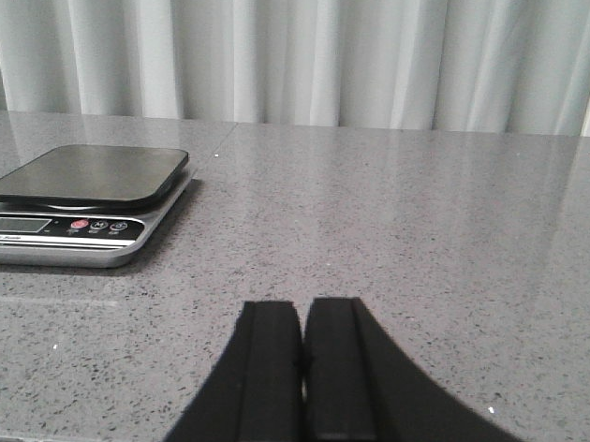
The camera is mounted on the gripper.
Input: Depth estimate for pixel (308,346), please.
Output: 9.3 cm, roughly.
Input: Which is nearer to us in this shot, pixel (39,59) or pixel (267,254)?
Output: Pixel (267,254), by the look of it.
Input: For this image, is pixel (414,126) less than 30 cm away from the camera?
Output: No
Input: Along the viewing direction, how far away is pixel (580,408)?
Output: Estimated at 22.6 cm.
